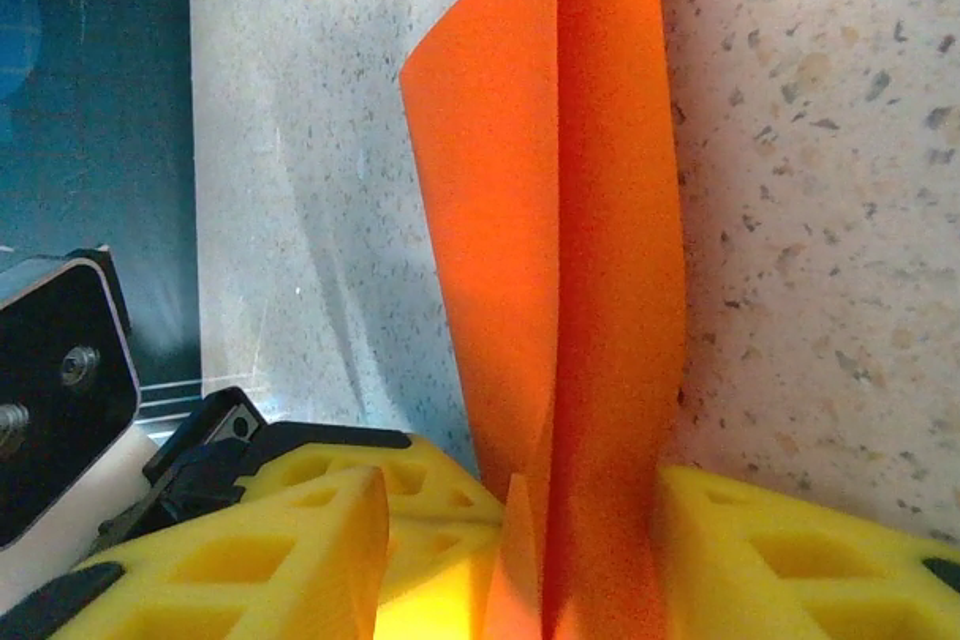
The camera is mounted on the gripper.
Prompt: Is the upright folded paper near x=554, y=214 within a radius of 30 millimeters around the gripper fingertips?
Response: No.

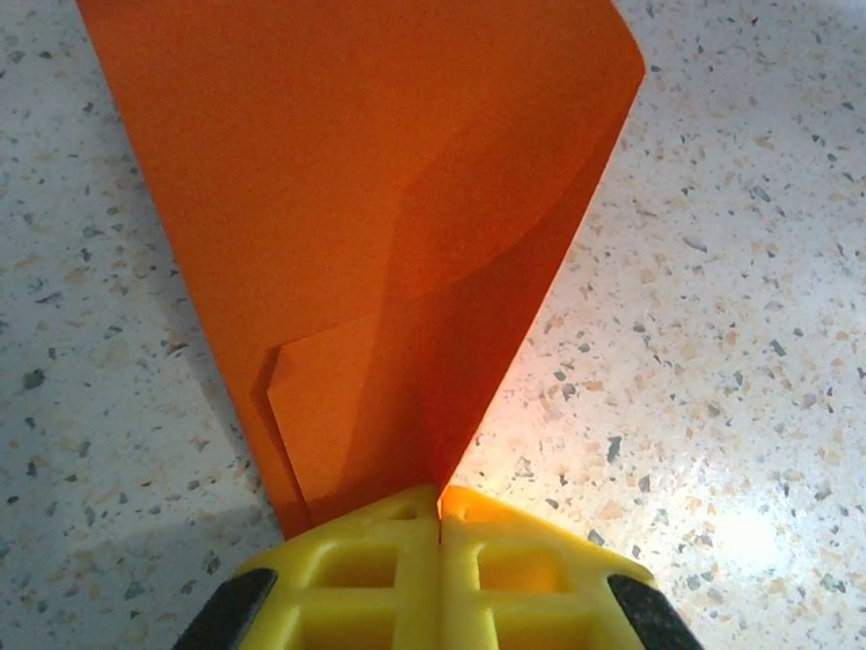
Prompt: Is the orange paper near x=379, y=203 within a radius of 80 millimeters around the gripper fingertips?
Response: Yes.

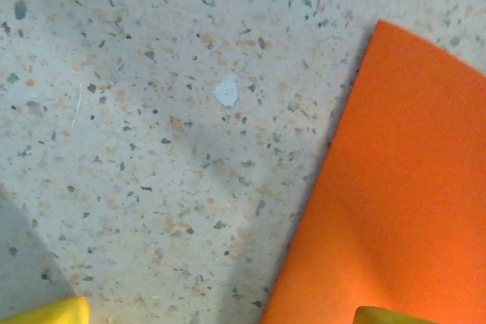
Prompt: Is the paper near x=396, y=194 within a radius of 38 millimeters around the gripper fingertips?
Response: No.

